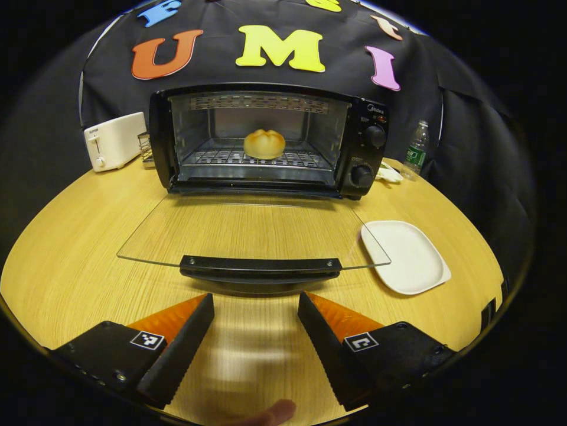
How much farther away does the surface at (296, 249) sit than the surface at (344, 342) in centimetres? Round it.
14 centimetres
I want to know how far the surface at (286, 319) is from the round bread roll at (264, 144). (in centimetres) Round it.
25 centimetres
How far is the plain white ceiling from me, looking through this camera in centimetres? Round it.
plain white ceiling not found
Distance of the white toaster from the lens in centimetres? Round it.
28 centimetres
